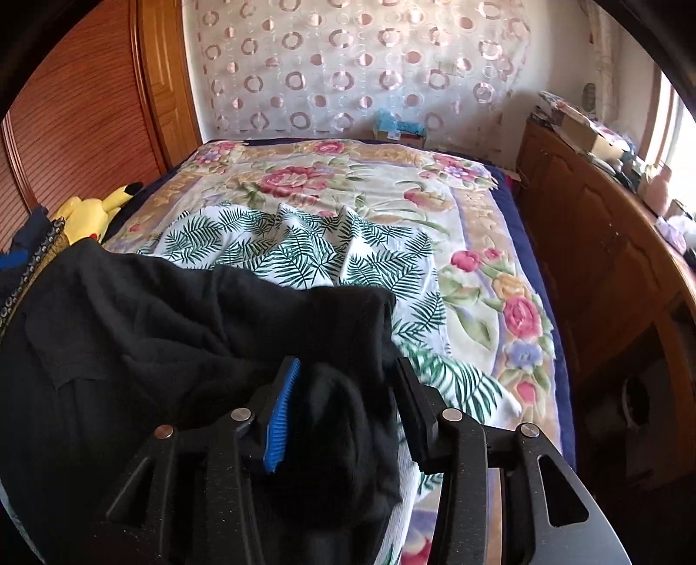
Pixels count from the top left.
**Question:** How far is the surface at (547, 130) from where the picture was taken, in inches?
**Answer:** 40.1 in

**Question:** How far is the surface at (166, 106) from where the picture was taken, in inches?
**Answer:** 34.4 in

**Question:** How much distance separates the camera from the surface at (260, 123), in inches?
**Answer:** 66.4 in

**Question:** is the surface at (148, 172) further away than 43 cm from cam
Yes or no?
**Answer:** yes

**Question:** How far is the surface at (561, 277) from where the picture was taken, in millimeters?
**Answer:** 1033 mm

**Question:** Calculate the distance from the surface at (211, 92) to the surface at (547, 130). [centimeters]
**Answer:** 227.5 cm

